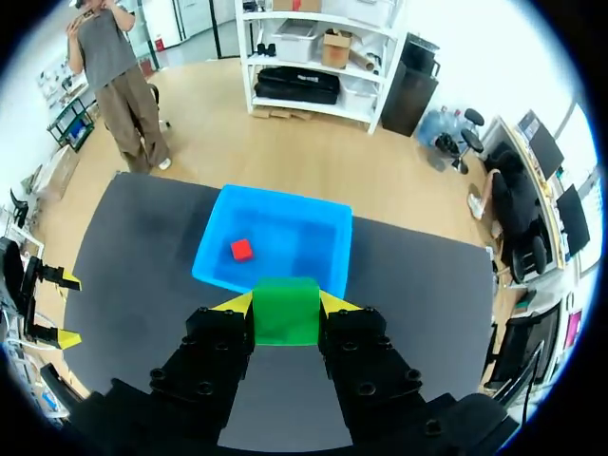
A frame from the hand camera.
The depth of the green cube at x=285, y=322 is 9.6 centimeters.
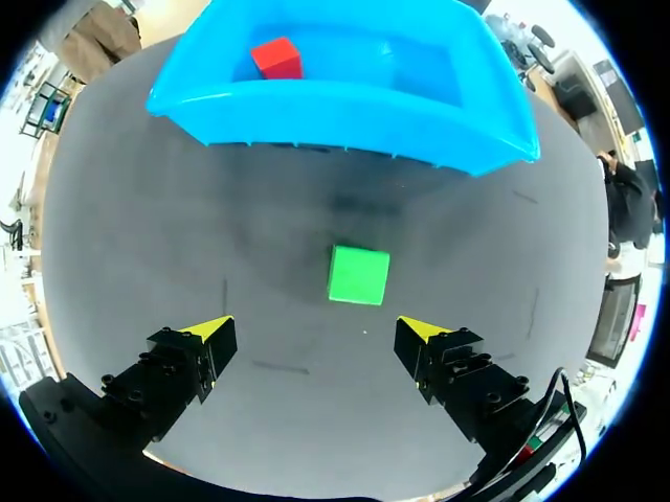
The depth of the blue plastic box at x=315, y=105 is 8.8 centimeters.
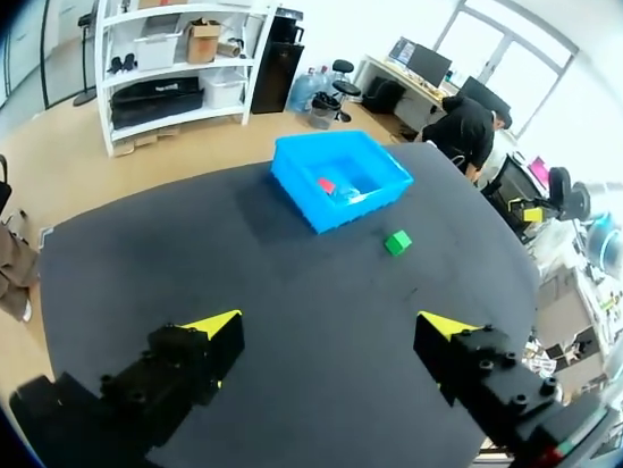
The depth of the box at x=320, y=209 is 34.6 centimeters.
